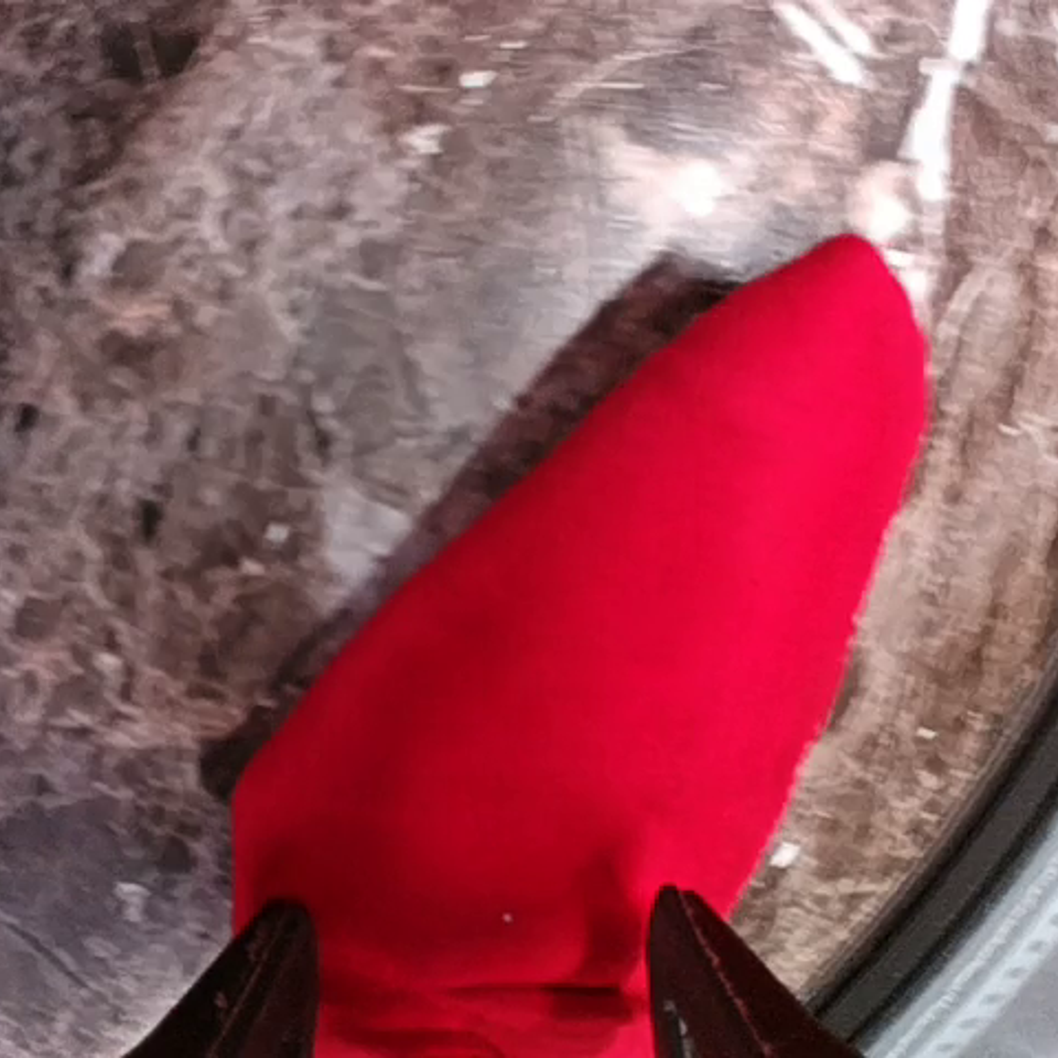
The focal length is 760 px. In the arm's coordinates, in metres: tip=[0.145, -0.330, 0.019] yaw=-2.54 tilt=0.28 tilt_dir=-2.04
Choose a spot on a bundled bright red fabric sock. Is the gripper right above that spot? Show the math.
Bundled bright red fabric sock: pixel (567, 726)
Spot straight below the gripper: (480, 926)
Error right in the image ≈ 0.011 m
Error up in the image ≈ 0.029 m
Image right, in the arm's axes = (cos(yaw), sin(yaw)) = (cos(-2.54), sin(-2.54)) = (-0.824, -0.566)
Image up, in the arm's axes = (-sin(yaw), cos(yaw)) = (0.566, -0.824)
Move = error right · image right + error up · image up = 0.011 · (-0.824, -0.566) + 0.029 · (0.566, -0.824) = (0.007, -0.030) m
Goal = tip + move = (0.145, -0.330) + (0.007, -0.030) = (0.152, -0.360) m
Length of the move = √(0.007² + (-0.030)²) = 0.031 m
Lined up (within 0.02 m)? 0.031 ≥ 0.02, so no
